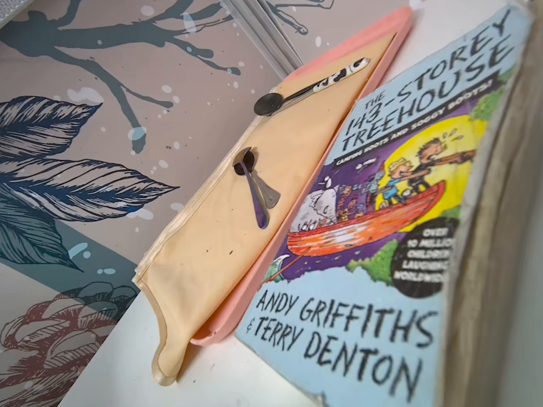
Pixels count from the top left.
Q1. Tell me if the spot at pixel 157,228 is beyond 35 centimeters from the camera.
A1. Yes

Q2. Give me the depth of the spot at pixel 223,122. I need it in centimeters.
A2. About 58.8 centimeters

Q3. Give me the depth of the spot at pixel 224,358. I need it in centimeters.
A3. About 20.6 centimeters

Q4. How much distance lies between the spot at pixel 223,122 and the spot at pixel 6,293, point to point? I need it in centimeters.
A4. About 44.3 centimeters

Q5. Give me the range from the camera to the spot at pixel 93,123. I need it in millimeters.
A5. About 469 millimeters

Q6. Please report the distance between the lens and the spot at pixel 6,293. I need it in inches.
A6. About 17.0 inches

